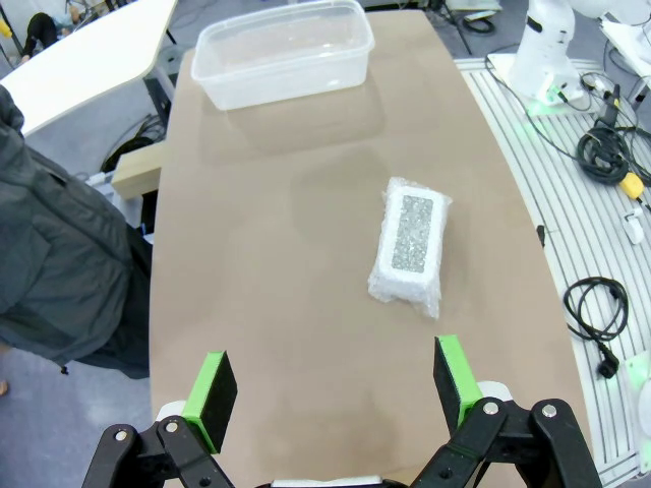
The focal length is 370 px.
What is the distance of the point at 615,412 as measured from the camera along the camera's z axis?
48.3 cm

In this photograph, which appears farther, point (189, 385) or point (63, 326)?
point (63, 326)

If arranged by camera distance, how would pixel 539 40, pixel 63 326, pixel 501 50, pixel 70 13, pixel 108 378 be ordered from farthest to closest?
pixel 70 13 > pixel 501 50 > pixel 108 378 > pixel 539 40 > pixel 63 326

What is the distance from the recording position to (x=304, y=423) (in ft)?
1.410

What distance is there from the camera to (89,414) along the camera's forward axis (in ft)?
4.284

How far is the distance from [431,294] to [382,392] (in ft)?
0.452

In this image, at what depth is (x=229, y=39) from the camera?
67.7cm

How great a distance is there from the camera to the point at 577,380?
406mm

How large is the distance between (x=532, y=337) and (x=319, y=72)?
1.777 ft

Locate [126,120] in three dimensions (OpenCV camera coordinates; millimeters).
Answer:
(-1319, -844, 2060)

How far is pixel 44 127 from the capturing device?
87.42 inches

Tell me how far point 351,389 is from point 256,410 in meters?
0.125

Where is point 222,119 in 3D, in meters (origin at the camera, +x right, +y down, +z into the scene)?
(-0.205, -0.250, 0.659)

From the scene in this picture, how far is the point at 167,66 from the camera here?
146.1 cm

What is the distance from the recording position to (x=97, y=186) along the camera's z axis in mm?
1697

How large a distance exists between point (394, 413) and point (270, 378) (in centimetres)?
16.5

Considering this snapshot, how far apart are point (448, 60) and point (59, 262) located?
0.816 m

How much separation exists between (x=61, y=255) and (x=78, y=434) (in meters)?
1.360

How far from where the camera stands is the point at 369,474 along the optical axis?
0.396 metres

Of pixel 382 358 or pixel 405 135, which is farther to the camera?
pixel 405 135

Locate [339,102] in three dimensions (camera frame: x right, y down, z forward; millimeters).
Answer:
(19, -272, 645)

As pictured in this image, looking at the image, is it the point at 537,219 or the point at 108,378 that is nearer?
the point at 537,219

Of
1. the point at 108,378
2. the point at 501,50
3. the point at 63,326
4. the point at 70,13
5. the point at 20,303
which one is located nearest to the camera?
the point at 20,303
